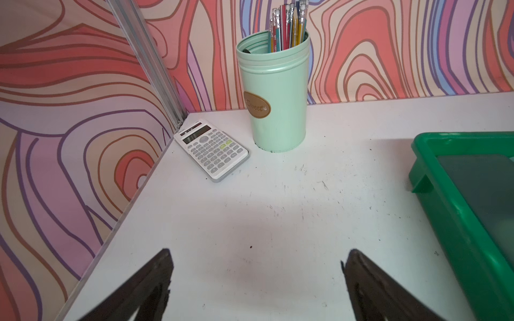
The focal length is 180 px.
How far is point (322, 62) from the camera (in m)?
0.387
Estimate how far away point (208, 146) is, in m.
0.344
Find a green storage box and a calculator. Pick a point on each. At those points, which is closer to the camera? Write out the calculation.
Green storage box: at (463, 224), depth ≈ 15.6 cm
Calculator: at (215, 151), depth ≈ 33.3 cm
Compare the depths: 15.6 < 33.3
Answer: green storage box
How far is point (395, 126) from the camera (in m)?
0.328
